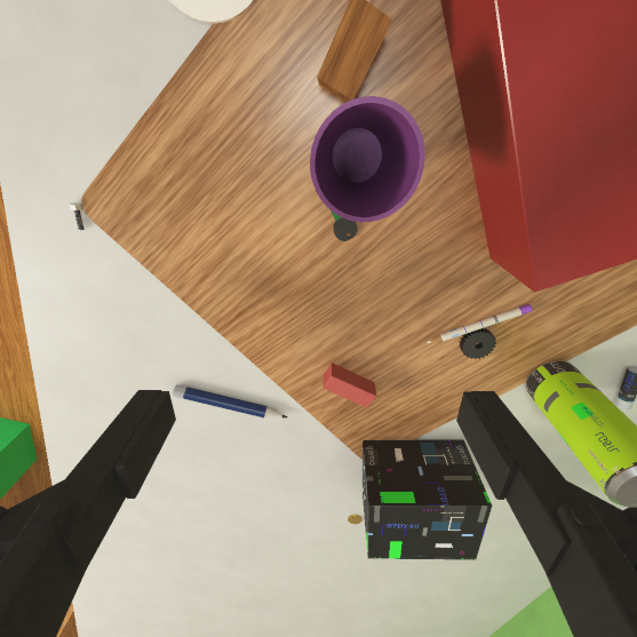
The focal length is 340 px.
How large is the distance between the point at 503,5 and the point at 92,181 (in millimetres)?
319

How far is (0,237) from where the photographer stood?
1.272 metres

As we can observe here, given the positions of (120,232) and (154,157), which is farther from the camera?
(120,232)

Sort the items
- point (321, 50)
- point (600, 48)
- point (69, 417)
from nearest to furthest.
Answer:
1. point (600, 48)
2. point (321, 50)
3. point (69, 417)

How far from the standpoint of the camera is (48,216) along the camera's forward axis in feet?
1.020

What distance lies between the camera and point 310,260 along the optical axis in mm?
319

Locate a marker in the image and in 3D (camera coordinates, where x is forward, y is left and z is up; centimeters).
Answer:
(224, 401), at (39.4, 11.0, -9.7)

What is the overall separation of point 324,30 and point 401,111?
0.117 meters

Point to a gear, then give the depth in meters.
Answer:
(479,348), 0.349 meters

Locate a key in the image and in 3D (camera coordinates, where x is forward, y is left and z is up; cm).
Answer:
[343, 228], at (30.1, -2.3, 8.1)

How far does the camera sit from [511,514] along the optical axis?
1.614 ft

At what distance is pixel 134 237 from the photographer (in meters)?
0.315

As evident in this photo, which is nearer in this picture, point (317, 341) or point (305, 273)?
point (305, 273)

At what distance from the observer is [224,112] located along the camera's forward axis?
0.265 m

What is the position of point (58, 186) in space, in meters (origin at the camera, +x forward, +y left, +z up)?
(0.298, 0.229, 0.116)

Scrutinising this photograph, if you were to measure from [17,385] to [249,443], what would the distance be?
1.806 m

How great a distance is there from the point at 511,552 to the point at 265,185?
0.652m

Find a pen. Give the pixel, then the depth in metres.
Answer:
[483, 324], 0.336 metres

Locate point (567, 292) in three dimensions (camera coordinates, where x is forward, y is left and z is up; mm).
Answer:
(324, -239, 25)

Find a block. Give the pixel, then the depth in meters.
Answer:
(353,49), 0.212 meters

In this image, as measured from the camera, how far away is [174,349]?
1.234 feet

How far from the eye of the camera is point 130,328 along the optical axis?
14.39 inches

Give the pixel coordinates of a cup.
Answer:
(367, 159)
